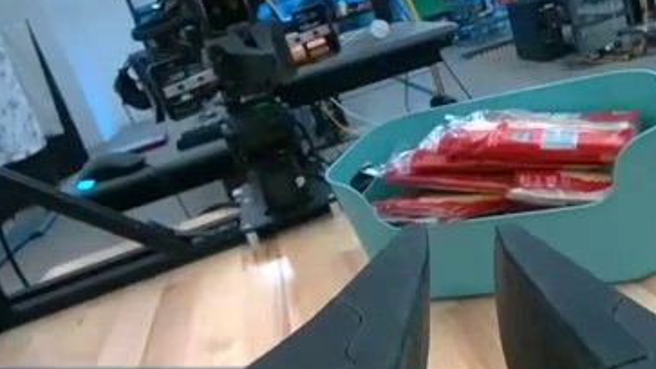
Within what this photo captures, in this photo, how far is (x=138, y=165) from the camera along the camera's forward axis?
1.076 metres

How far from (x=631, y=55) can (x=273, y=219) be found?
403.0 centimetres

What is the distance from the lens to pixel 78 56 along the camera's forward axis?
4.868 metres

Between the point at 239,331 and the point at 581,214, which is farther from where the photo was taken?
the point at 239,331

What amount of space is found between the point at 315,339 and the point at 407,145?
542 millimetres

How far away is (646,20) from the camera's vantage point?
4.050m

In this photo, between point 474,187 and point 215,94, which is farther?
point 215,94

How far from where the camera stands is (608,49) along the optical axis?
4.110 meters

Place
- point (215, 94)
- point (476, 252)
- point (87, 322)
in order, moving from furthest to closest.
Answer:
point (87, 322)
point (215, 94)
point (476, 252)

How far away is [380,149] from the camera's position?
579 mm

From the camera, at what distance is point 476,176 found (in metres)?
0.459

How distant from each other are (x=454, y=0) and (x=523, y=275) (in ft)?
17.276

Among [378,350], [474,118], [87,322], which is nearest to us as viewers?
[378,350]

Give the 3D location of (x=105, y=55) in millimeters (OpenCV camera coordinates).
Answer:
(-1769, -1053, 4959)

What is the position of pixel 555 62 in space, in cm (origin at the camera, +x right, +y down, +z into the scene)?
(178.0, -95.2, 433.5)

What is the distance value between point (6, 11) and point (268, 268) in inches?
189.43

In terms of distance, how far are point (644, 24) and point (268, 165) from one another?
429.0 centimetres

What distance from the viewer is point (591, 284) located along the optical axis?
0.076 metres

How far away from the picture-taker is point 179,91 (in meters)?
0.573

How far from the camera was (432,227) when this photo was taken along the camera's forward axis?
0.438 m

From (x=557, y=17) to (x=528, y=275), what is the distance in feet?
15.531

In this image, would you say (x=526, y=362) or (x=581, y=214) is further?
(x=581, y=214)

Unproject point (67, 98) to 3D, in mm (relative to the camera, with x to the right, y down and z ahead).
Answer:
(-2010, -684, 4874)
